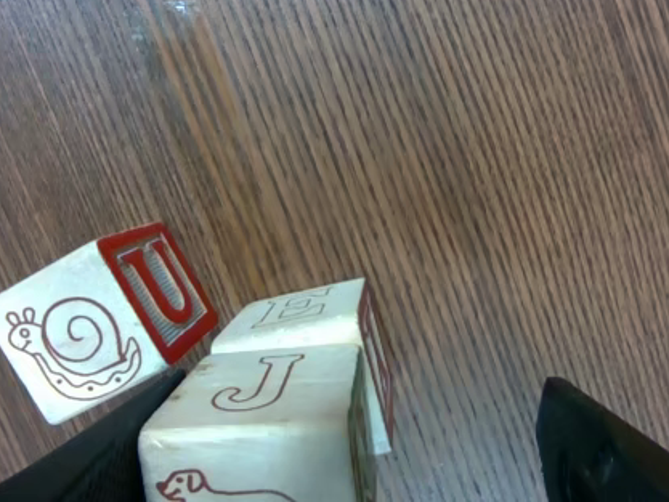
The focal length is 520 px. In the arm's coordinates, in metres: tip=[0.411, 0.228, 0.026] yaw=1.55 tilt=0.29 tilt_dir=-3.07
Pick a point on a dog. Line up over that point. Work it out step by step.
Dog: pixel (275, 416)
Where the gripper would land: (361, 402)
Gap right in the picture ≈ -0.011 m
Gap up in the picture ≈ 0.010 m, after correcting for the viewing angle (in raw pixels, the point is below the landing spot)
Picture right, in the arm's axes = (cos(yaw), sin(yaw)) = (cos(1.55), sin(1.55)) = (0.021, 1.000)
Picture up, in the arm's axes = (-sin(yaw), cos(yaw)) = (-1.000, 0.021)
Move = gap right × picture right + gap up × picture up = -0.011 × (0.021, 1.000) + 0.010 × (-1.000, 0.021) = (-0.010, -0.011) m
Target = tip + move = (0.411, 0.228) + (-0.010, -0.011) = (0.401, 0.217) m
Distance to move = √((-0.010)² + (-0.011)²) = 0.015 m
Lined up before moving (within 0.02 m)? 0.015 < 0.02, so yes
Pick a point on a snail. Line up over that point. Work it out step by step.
Snail: pixel (95, 324)
Where the gripper would land: (361, 402)
Gap right in the picture ≈ -0.054 m
Gap up in the picture ≈ 0.011 m
Picture right, in the arm's axes = (cos(yaw), sin(yaw)) = (cos(1.55), sin(1.55)) = (0.021, 1.000)
Picture up, in the arm's axes = (-sin(yaw), cos(yaw)) = (-1.000, 0.021)
Move = gap right × picture right + gap up × picture up = -0.054 × (0.021, 1.000) + 0.011 × (-1.000, 0.021) = (-0.012, -0.054) m
Target = tip + move = (0.411, 0.228) + (-0.012, -0.054) = (0.399, 0.174) m
Distance to move = √((-0.012)² + (-0.054)²) = 0.055 m
Lined up before moving (within 0.02 m)? 0.055 ≥ 0.02, so no
